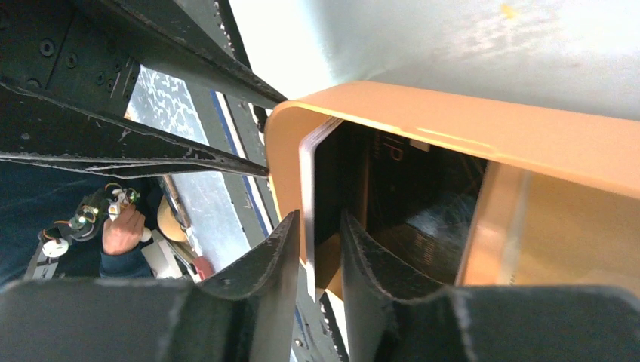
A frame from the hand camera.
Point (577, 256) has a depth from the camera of 0.104 m.
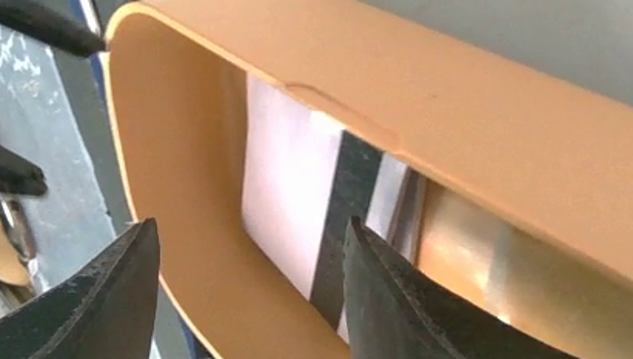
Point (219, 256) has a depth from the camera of 0.204 m.
